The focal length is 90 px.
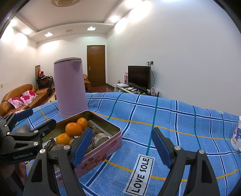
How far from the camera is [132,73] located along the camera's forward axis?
6.831 feet

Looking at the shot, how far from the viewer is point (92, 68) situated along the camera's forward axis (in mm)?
3935

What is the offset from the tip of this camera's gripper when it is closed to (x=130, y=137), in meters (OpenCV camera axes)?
(0.021, 0.053, 0.104)

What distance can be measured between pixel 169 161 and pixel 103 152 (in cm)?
13.4

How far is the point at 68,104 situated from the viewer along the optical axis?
308mm

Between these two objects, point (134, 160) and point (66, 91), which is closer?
point (134, 160)

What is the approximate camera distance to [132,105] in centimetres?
34.3

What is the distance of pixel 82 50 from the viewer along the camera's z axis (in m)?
3.46

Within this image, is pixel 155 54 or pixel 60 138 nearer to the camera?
pixel 60 138

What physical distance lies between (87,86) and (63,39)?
2.75m

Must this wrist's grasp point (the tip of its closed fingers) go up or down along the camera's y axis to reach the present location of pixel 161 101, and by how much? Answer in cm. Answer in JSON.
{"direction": "up", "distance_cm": 4.6}

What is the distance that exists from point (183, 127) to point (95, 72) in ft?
14.36

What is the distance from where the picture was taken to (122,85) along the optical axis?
2.24 metres

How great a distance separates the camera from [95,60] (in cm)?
387.7

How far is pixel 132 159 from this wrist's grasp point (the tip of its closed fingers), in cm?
9.4

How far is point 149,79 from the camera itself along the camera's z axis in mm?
1634

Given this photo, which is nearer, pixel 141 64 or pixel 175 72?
pixel 175 72

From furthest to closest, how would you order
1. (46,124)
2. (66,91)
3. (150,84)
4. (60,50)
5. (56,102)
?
(60,50)
(150,84)
(56,102)
(66,91)
(46,124)

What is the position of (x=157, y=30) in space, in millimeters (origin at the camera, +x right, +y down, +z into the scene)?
(682, -1389, 1241)

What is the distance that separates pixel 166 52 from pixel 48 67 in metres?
4.47

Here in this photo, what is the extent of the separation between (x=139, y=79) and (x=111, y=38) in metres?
2.75

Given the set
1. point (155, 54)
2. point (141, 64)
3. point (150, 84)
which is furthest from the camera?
point (141, 64)

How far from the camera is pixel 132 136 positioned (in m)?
0.24

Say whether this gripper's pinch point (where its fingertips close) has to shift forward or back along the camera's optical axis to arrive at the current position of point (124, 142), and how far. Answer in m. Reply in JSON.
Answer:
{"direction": "forward", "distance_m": 0.089}

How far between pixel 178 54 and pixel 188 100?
2.404ft

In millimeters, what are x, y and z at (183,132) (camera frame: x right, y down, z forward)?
(195, 88, 232)

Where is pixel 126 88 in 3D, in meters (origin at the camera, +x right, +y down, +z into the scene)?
(0.101, -0.355, 2.109)
